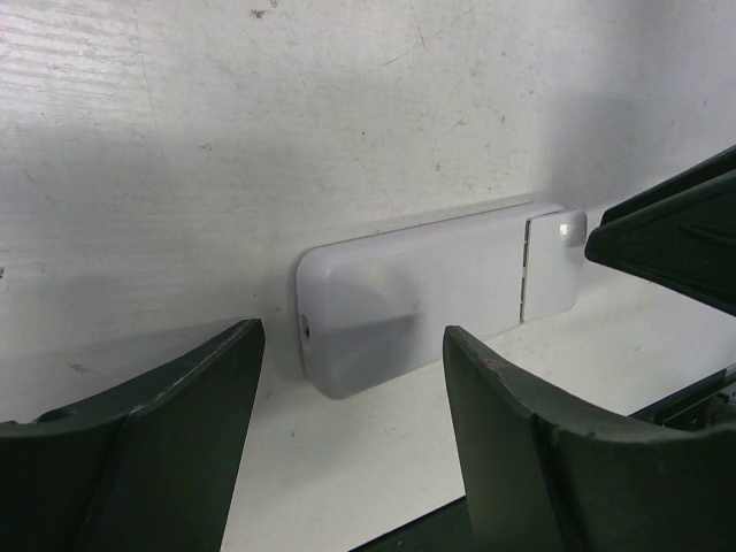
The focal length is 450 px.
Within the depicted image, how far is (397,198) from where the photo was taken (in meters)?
0.17

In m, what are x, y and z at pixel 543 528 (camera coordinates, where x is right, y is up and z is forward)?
(0.027, -0.037, 0.068)

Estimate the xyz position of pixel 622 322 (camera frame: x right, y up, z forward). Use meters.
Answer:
(0.169, -0.027, 0.295)

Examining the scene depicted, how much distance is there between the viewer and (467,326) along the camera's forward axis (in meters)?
0.18

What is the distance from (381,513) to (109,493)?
17.3 cm

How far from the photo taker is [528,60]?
18.9 cm

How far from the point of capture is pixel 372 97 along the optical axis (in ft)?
0.50

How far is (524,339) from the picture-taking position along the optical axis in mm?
239

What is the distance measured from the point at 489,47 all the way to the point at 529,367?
16.2 cm

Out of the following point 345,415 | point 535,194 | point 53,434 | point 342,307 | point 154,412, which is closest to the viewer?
point 53,434

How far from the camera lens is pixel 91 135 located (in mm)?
113

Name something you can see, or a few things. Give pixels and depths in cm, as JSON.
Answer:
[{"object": "remote control", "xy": [426, 288], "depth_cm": 16.5}]

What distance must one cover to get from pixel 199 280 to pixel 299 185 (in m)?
0.04

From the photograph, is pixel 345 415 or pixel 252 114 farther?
pixel 345 415

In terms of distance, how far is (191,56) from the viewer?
0.12 metres

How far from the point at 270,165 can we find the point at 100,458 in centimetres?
10.0

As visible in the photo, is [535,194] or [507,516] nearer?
[507,516]

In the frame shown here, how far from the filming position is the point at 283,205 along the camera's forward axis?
0.480 feet
